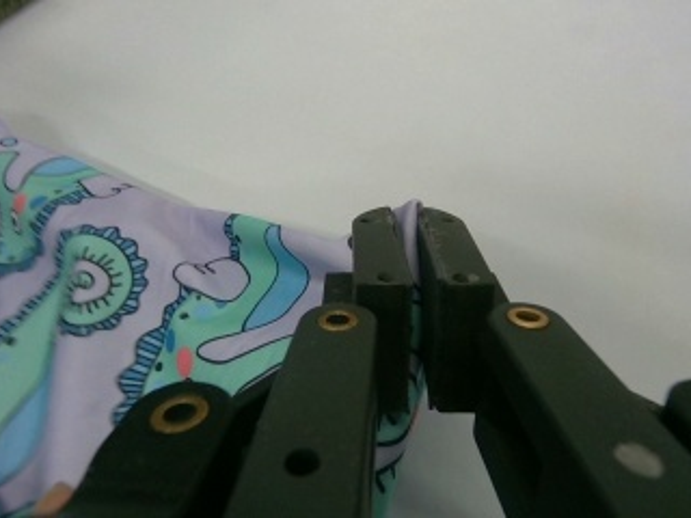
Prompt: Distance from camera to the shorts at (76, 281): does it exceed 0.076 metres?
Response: yes

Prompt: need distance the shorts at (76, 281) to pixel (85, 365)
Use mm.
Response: It's about 35 millimetres.

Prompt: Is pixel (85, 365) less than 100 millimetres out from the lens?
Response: no

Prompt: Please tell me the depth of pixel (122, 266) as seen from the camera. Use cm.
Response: Approximately 16.9 centimetres.

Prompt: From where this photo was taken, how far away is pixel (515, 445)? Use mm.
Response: 68 millimetres from the camera.

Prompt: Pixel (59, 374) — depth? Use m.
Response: It's roughly 0.149 metres from the lens.

